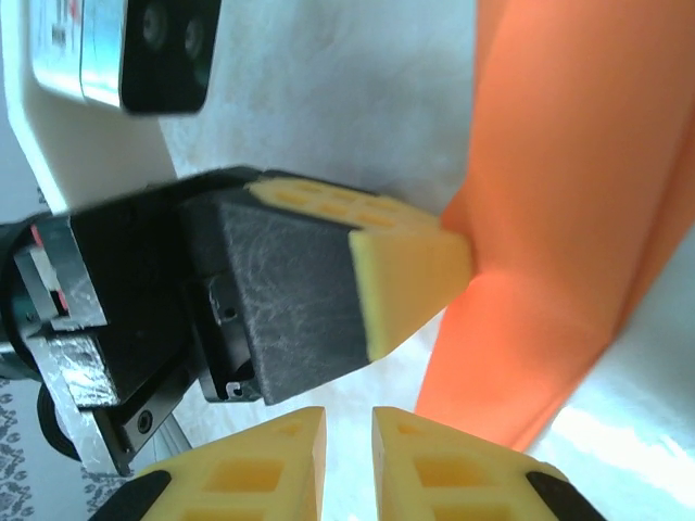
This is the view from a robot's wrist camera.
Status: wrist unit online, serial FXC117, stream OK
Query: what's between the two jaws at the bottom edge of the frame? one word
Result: Nothing
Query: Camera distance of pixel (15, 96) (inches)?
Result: approximately 3.6 inches
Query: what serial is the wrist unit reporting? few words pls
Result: Serial FXC117
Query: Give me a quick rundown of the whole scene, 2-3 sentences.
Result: A second robot gripper with a yellow fingertip comes in from the left and meets a folded orange sheet of thin material on the right. Two yellow jaws are visible at the bottom edge, and a camera-like module sits at the top left. The background is a pale, slightly shiny surface.
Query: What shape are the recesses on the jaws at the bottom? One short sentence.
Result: They're roughly rectangular with rounded corners.
